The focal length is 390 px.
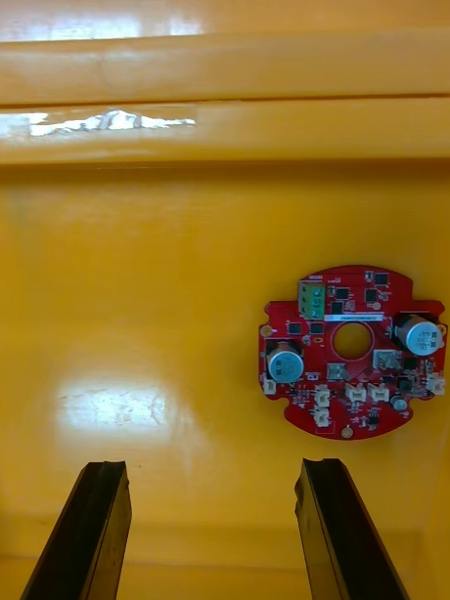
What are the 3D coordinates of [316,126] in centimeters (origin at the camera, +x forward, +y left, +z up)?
(10.3, -2.5, 4.7)

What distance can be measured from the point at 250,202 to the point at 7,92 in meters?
0.103

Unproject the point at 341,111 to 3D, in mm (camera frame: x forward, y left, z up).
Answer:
(102, -31, 50)

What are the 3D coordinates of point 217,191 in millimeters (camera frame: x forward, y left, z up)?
(174, 3, 50)

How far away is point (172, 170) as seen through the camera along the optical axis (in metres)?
0.171

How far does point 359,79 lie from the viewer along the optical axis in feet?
0.323

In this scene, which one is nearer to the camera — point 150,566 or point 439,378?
point 439,378

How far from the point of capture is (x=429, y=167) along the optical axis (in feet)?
0.549

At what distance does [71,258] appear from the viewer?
0.615 ft

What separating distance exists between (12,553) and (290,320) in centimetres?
25.8

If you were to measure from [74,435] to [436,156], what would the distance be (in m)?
0.226

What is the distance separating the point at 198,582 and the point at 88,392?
15.6cm

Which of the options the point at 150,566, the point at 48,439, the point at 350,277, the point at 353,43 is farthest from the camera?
the point at 150,566

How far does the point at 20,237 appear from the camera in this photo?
0.184m

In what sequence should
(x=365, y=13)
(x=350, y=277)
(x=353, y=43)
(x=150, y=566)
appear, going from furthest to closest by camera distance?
(x=150, y=566)
(x=350, y=277)
(x=365, y=13)
(x=353, y=43)

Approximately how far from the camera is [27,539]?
10.31 inches

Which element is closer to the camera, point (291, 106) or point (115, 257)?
point (291, 106)

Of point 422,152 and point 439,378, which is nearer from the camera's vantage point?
point 422,152

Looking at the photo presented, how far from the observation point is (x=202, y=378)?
209mm

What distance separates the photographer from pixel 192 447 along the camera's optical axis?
22.7 cm

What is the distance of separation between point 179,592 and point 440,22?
340 mm

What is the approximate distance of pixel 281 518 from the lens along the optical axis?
0.245 metres

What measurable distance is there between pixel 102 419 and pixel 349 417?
13.7 centimetres
